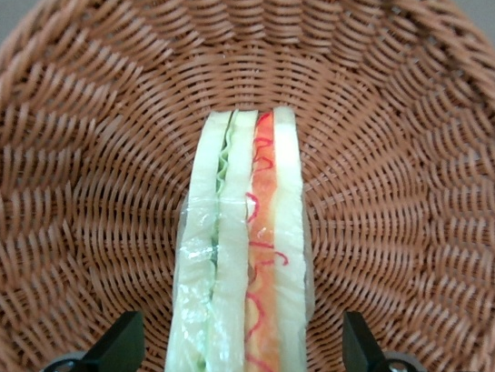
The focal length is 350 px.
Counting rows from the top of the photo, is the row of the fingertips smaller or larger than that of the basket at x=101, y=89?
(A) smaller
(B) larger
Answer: B
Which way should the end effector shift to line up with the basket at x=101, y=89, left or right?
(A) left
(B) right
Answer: A
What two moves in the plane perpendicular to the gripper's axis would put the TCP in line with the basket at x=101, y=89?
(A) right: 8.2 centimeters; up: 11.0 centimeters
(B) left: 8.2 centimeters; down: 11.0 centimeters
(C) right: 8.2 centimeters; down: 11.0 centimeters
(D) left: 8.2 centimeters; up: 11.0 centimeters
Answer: D
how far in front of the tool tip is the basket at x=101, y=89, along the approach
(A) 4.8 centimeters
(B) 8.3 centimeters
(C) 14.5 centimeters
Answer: A
